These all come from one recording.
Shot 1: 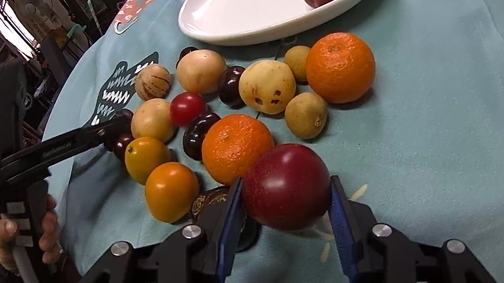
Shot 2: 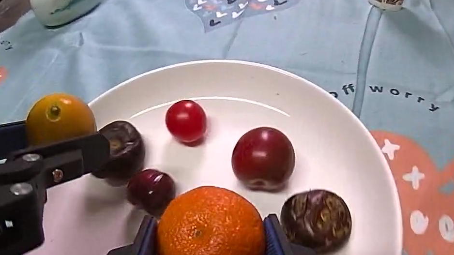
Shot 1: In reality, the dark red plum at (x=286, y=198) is 38 millimeters wide.
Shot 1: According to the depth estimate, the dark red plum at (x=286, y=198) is 96 millimeters from the camera.
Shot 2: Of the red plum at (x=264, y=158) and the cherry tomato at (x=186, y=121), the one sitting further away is the cherry tomato.
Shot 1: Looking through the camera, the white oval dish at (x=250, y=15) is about 266 millimeters away.
